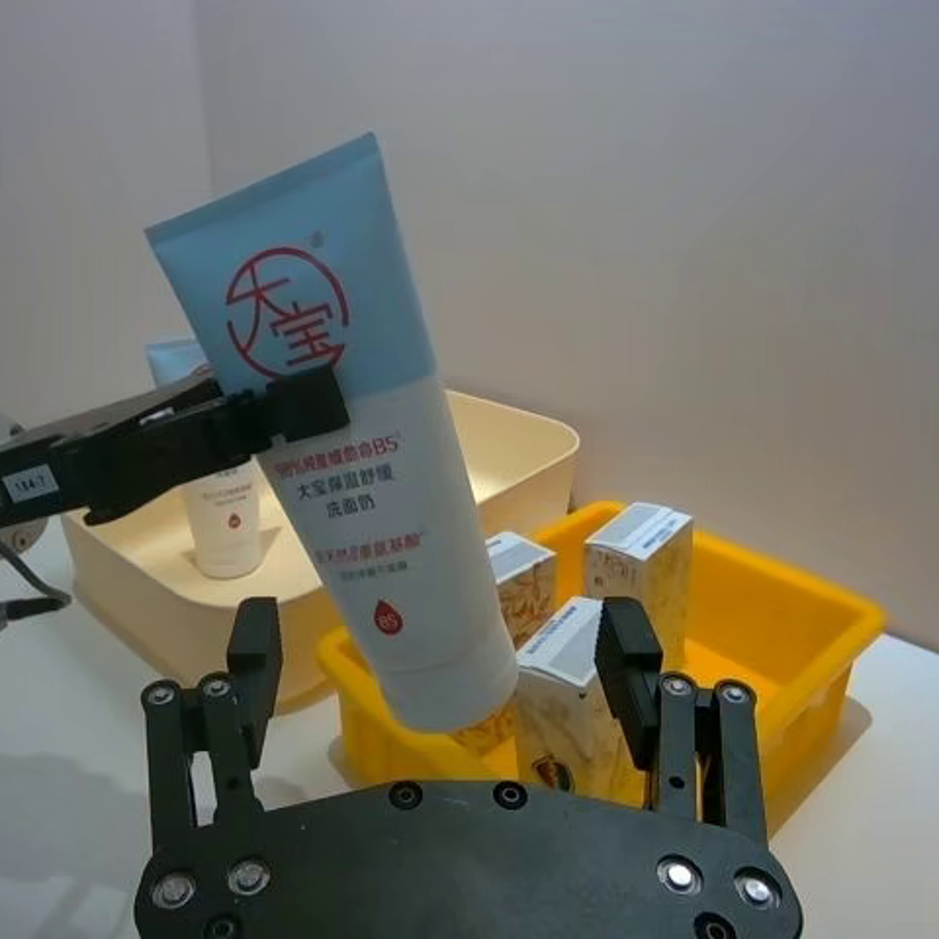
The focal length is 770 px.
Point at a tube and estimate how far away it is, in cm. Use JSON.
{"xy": [288, 274], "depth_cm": 19.9}
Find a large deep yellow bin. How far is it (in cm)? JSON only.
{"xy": [771, 626], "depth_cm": 43.2}
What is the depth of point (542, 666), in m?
0.307
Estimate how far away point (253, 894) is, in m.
0.107
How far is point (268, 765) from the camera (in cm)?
40.1
